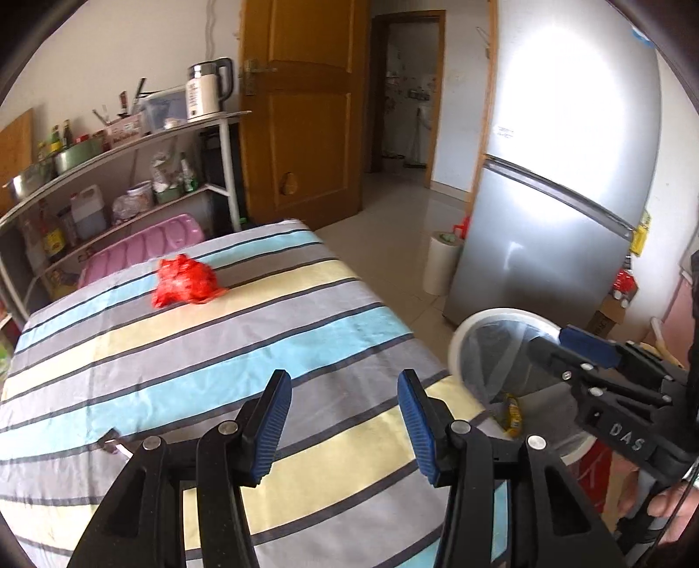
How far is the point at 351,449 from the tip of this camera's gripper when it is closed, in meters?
0.07

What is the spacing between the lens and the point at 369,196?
6.635 ft

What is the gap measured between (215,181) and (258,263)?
1.01m

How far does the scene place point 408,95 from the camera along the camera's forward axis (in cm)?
257.7

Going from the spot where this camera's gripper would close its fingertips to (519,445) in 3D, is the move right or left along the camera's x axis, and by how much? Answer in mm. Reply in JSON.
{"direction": "right", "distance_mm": 57}

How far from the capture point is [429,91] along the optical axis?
2.54 m

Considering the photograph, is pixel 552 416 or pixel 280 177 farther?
pixel 280 177

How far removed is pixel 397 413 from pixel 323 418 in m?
0.06

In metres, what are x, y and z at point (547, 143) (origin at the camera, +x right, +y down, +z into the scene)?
(0.489, -0.396, 0.423)

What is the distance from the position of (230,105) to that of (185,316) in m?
1.08

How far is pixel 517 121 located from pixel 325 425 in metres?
0.76

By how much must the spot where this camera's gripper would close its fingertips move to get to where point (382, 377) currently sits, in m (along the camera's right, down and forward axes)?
(0.030, 0.024, 0.081)

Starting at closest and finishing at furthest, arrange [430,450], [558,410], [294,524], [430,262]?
[430,450] → [294,524] → [558,410] → [430,262]

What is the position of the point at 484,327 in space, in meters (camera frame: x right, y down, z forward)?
(0.194, 0.031, 0.341)

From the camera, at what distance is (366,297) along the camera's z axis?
0.946ft

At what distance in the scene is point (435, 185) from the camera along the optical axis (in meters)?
2.32

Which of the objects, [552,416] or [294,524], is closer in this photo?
[294,524]

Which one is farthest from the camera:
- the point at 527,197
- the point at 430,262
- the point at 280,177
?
the point at 280,177

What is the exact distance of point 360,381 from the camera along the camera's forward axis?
0.21m

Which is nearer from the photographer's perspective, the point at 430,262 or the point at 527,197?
the point at 527,197

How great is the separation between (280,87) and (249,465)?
131.3 cm

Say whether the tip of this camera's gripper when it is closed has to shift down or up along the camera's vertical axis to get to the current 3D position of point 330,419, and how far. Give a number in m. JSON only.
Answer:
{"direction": "down", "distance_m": 0.048}

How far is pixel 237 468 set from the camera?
0.198 ft

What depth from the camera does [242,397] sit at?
192 millimetres

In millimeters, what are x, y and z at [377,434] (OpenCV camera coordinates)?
(22, 91, 173)

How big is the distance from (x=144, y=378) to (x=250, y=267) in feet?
0.62

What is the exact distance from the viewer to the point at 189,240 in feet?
2.56
